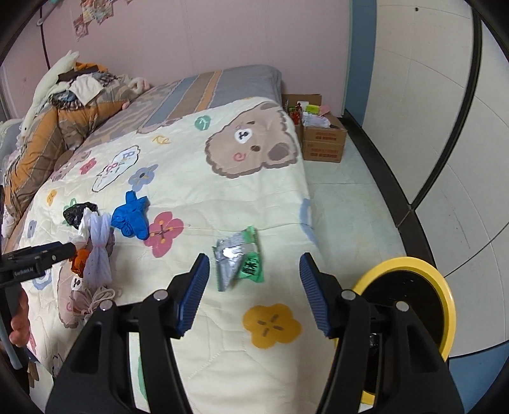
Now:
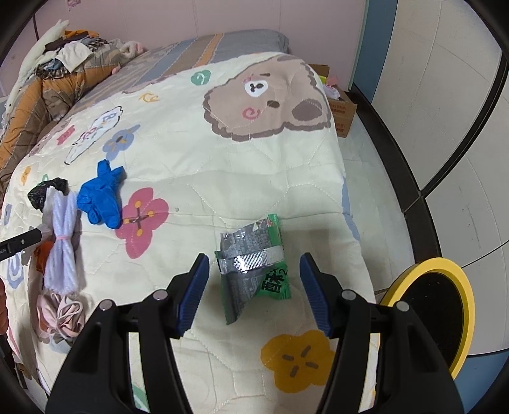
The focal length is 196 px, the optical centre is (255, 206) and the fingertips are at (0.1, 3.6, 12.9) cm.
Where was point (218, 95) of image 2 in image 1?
[215, 142]
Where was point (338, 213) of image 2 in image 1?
[297, 224]
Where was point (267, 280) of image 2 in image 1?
[245, 266]
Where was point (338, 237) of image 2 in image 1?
[297, 240]
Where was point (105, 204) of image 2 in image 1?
[136, 222]
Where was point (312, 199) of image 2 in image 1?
[279, 215]
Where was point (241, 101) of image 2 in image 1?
[233, 147]
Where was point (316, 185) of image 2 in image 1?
[281, 206]
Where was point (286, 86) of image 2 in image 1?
[265, 132]
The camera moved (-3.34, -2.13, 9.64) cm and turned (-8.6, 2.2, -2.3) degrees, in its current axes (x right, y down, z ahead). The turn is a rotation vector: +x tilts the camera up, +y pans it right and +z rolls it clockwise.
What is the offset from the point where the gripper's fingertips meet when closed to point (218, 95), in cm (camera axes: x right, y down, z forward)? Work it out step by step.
Match in image 1: (215, 142)
Lens distortion: too large to triangulate
Estimated depth ≈ 26.1 cm
Right of the camera ≈ -5.8 cm
Down from the camera ≈ -17.0 cm
Offset = (right, down, depth) - fingertips = (-5.8, -17.0, 26.1) - (0.1, 3.6, 12.9) = (-5.9, -20.6, 13.2) cm
Between the fingers? no
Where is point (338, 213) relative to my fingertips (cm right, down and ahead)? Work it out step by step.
Match in image 1: (297, 224)
Lens distortion: too large to triangulate
Estimated depth ≈ 18.2 cm
Right of the camera ≈ 8.2 cm
Down from the camera ≈ 0.7 cm
Offset = (right, down, depth) - fingertips = (8.2, 0.7, 18.2) - (0.1, 3.6, 12.9) = (8.1, -2.9, 5.3) cm
Between the fingers? no
